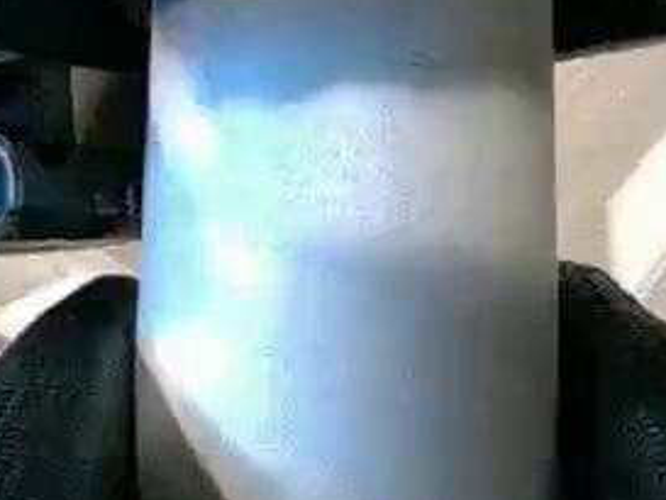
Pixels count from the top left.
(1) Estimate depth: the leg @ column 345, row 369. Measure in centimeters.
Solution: About 8.0cm.
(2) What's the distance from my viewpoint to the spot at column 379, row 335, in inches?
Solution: About 3.2in.
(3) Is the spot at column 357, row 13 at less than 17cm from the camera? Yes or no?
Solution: Yes.
